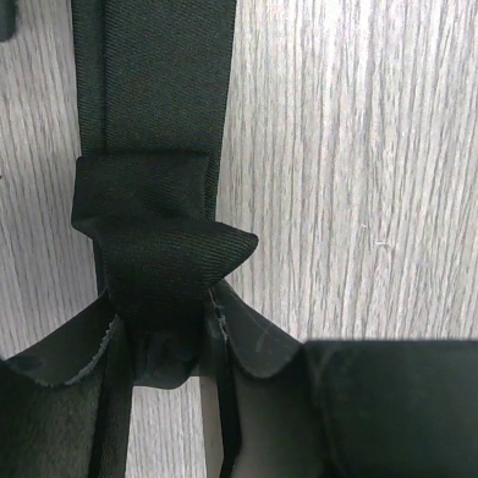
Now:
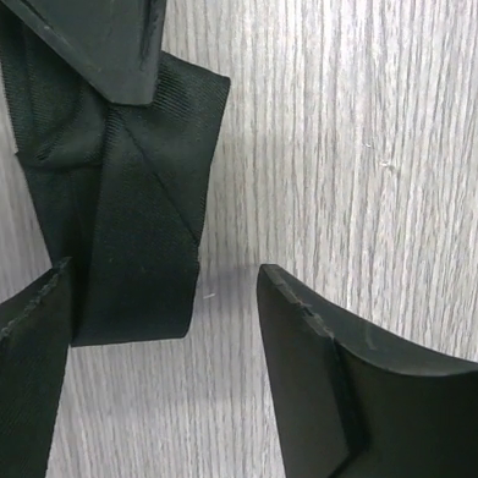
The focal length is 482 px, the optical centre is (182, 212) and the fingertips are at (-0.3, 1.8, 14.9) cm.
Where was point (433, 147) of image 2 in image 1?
[428, 228]
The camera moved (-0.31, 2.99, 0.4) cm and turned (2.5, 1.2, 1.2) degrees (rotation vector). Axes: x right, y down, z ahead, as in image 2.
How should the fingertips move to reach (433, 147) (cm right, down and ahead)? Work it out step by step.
Same point in image 1: (428, 228)
Lens distortion: small
Without the rotation = (428, 228) rotated by (-2.5, -1.2, -1.2) degrees = (416, 244)
Shift in y = 244 - 147 = 97 px
Pixels from centre = 244 - 212 = 32 px
Depth = (focal length * move down - pixels from centre * move ahead) / shift = (482 * 2.99 - 32 * 0.4) / 97 = (1441.18 - 12.8) / 97 = 1428.38 / 97 = 14.7 cm
Right of the camera = (x - centre x) * depth / focal length = (433 - 182) * 14.7 / 482 = 7.7 cm
Down from the camera = (y - centre y) * depth / focal length = (147 - 212) * 14.7 / 482 = -2.0 cm
Offset = (right, down, depth) - fingertips = (7.7, -2.0, 14.7) - (-0.3, 1.8, 14.9) = (8.0, -3.8, -0.2) cm
Between the fingers? no
